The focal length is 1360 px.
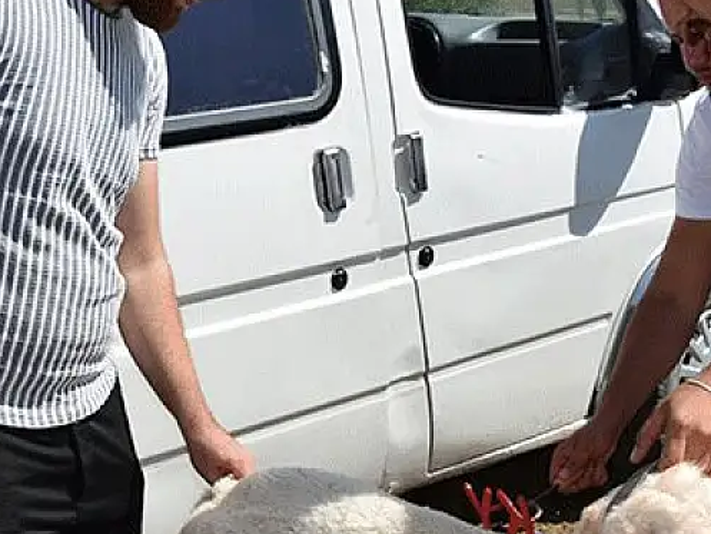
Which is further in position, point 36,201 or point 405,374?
point 405,374

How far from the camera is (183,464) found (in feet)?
11.8

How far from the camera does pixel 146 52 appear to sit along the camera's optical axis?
94.0 inches

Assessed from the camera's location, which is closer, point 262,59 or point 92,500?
point 92,500

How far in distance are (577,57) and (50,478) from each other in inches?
111

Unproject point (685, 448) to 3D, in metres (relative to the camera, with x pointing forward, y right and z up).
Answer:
(2.04, 0.50, -0.27)

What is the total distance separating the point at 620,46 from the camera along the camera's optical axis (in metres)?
4.73

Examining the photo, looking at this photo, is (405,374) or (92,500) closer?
(92,500)

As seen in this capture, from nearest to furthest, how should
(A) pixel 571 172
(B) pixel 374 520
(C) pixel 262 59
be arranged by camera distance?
(B) pixel 374 520
(C) pixel 262 59
(A) pixel 571 172

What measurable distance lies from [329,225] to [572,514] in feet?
5.74

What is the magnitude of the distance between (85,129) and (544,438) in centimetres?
273

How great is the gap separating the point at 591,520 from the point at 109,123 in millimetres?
1035

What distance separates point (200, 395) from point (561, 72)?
86.8 inches

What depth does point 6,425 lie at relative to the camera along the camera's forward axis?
2.22 m

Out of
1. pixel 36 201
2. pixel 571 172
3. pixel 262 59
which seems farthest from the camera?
pixel 571 172

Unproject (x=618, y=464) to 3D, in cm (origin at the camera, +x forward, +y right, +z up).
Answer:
(522, 101, -76)

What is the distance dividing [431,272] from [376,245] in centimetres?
24

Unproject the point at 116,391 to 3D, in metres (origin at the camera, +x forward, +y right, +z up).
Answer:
(2.51, -0.44, -0.23)

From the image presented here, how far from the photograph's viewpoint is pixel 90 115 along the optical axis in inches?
86.2

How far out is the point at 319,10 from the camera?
3832 mm

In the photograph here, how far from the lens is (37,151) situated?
211cm

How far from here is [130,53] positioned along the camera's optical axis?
2.30m

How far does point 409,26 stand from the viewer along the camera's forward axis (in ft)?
13.8
